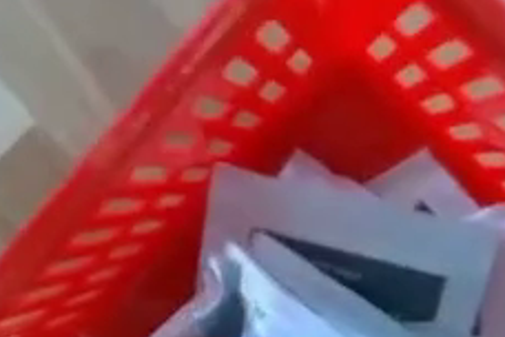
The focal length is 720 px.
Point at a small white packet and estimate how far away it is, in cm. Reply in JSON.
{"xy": [410, 258], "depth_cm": 12.9}
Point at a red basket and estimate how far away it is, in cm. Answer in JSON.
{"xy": [359, 58], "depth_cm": 13.7}
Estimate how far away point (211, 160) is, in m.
0.14
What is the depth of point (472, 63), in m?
0.10
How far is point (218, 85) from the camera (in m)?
0.10
